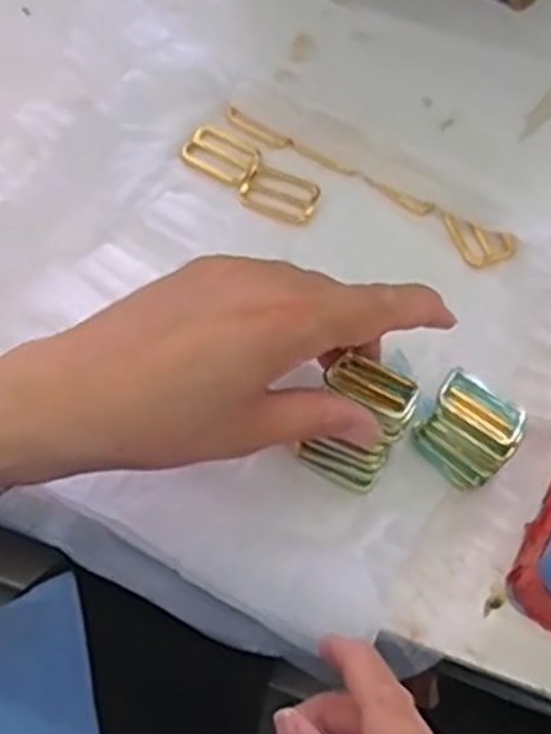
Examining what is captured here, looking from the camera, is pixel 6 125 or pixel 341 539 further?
pixel 6 125

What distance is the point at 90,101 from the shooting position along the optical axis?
50.1 centimetres

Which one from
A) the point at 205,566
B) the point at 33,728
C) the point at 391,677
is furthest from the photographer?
the point at 33,728

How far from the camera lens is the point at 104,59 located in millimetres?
515

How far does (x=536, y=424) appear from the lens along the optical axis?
43.0cm

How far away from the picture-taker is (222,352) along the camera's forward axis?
12.51 inches

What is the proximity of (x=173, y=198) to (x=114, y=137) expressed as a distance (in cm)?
4.9

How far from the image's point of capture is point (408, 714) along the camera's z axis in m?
0.299

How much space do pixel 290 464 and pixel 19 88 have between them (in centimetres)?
29.3

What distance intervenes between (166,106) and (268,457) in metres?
0.231

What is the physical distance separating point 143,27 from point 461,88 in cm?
20.6

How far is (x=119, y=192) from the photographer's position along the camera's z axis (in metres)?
0.493

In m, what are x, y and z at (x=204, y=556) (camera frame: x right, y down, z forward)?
(-0.033, 0.088, 0.387)

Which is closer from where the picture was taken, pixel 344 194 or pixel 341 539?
pixel 341 539

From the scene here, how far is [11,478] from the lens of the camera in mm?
326

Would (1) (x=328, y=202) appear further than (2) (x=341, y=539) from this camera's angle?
Yes

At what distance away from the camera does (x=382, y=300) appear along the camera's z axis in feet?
1.130

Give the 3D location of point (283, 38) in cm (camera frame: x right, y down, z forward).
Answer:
(0.6, -21.7, 55.5)

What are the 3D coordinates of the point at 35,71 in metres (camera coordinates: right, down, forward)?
(-0.148, -0.182, 0.525)

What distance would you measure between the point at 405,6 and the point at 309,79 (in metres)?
0.098

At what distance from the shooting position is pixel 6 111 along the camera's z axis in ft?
1.695

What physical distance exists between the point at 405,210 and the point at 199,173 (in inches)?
4.95

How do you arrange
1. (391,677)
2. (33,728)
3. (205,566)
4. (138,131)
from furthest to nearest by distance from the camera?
(138,131) > (33,728) > (205,566) > (391,677)
